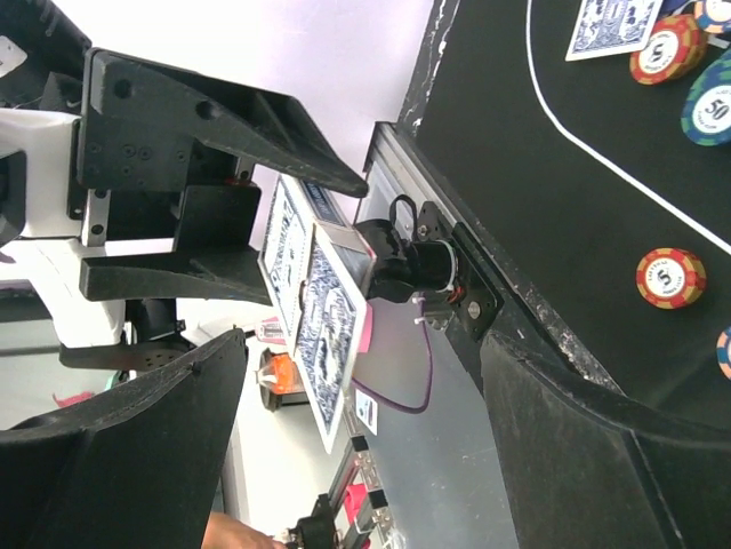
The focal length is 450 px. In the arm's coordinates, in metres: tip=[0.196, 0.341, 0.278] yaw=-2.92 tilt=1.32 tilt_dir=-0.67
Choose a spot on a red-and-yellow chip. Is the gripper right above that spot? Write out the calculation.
Red-and-yellow chip: pixel (671, 275)
Going straight down, the gripper lands at: (361, 338)
Error right in the picture ≈ -0.058 m, after correcting for the viewing angle (in raw pixels, the point is right of the landing spot)
Error up in the picture ≈ 0.021 m
Picture right, in the arm's axes = (cos(yaw), sin(yaw)) = (cos(-2.92), sin(-2.92)) = (-0.976, -0.220)
Picture up, in the arm's axes = (-sin(yaw), cos(yaw)) = (0.220, -0.976)
Move = error right × picture right + error up × picture up = -0.058 × (-0.976, -0.220) + 0.021 × (0.220, -0.976) = (0.061, -0.008) m
Target = tip + move = (0.196, 0.341) + (0.061, -0.008) = (0.257, 0.333) m
Length of the move = √(0.061² + (-0.008)²) = 0.062 m
Lined up (within 0.02 m)? 0.062 ≥ 0.02, so no
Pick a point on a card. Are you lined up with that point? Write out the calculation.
Card: pixel (612, 28)
Going straight down, the gripper lands at: (361, 338)
Error right in the picture ≈ -0.103 m, after correcting for the viewing angle (in raw pixels, the point is right of the landing spot)
Error up in the picture ≈ 0.207 m
Picture right, in the arm's axes = (cos(yaw), sin(yaw)) = (cos(-2.92), sin(-2.92)) = (-0.976, -0.220)
Picture up, in the arm's axes = (-sin(yaw), cos(yaw)) = (0.220, -0.976)
Move = error right × picture right + error up × picture up = -0.103 × (-0.976, -0.220) + 0.207 × (0.220, -0.976) = (0.146, -0.179) m
Target = tip + move = (0.196, 0.341) + (0.146, -0.179) = (0.342, 0.162) m
Length of the move = √(0.146² + (-0.179)²) = 0.231 m
Lined up (within 0.02 m)? 0.231 ≥ 0.02, so no
